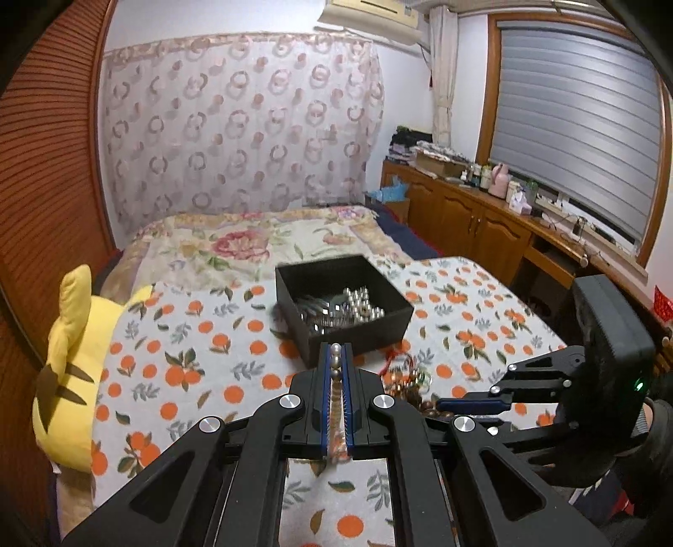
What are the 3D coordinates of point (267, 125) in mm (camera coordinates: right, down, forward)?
(-525, -1229, 1647)

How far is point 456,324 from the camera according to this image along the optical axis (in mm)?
350

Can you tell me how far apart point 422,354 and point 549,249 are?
1.350 metres

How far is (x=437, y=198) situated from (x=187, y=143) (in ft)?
6.194

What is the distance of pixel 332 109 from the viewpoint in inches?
68.04

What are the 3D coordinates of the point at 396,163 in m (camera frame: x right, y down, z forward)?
(0.522, -1.073, 2.045)

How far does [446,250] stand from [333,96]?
1494 millimetres

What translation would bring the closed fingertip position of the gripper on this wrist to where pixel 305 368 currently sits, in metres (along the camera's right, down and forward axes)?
(-0.033, 0.054, 0.139)

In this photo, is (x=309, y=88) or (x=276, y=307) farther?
(x=309, y=88)

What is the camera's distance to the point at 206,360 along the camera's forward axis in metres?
0.258

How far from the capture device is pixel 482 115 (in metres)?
1.463

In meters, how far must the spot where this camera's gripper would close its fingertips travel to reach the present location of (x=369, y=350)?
0.173

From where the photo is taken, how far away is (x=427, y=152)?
5.321ft

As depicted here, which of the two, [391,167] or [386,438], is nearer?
[386,438]

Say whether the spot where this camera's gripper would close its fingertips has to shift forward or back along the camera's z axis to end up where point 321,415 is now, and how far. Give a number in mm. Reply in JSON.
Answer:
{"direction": "back", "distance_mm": 55}

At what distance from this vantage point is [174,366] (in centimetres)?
24.2

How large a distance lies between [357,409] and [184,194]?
2132 millimetres

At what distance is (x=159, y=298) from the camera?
0.329 m

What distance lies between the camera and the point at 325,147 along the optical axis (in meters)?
1.911

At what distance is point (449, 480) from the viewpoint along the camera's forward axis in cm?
5.5

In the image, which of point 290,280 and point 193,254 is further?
point 193,254

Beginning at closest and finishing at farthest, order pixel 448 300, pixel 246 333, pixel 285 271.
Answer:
pixel 246 333
pixel 285 271
pixel 448 300

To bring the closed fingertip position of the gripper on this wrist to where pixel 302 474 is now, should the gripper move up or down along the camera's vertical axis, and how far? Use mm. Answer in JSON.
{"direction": "down", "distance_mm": 123}

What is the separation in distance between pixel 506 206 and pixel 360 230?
37.23 inches

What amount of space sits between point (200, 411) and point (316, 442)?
0.665ft

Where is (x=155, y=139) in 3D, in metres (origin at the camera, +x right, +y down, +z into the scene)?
(-1.340, -1.084, 1.330)

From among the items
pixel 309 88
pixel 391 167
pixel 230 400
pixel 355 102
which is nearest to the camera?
pixel 230 400
